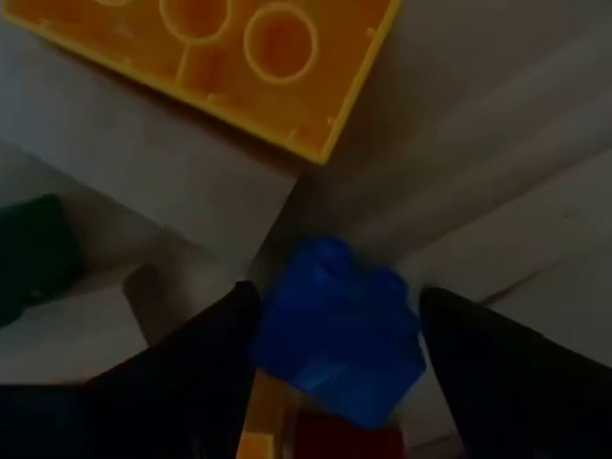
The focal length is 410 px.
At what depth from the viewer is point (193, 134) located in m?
0.084

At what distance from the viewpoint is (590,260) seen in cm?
10.1

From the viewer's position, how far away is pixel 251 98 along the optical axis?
76mm

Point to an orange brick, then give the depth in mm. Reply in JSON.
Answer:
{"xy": [207, 52], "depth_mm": 74}

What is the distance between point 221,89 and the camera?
7.6cm

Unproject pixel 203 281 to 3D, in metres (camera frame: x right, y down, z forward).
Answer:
(-0.028, 0.014, 0.113)

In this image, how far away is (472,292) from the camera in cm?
10.7

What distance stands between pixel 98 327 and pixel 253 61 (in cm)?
7.8

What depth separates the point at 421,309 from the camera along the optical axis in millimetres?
107

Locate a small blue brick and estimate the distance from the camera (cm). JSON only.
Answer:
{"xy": [339, 324], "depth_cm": 8.5}

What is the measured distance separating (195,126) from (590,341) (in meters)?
0.114

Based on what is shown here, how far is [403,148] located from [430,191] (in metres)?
0.013

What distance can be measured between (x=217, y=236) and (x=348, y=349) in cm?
3.8

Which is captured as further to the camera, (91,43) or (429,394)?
(429,394)

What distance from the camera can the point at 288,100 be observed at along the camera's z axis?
0.076 meters

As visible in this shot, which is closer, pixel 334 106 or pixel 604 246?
pixel 334 106

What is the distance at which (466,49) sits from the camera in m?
0.089

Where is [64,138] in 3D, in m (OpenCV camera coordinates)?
(-0.052, -0.020, 0.088)

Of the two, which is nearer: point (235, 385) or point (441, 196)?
point (235, 385)
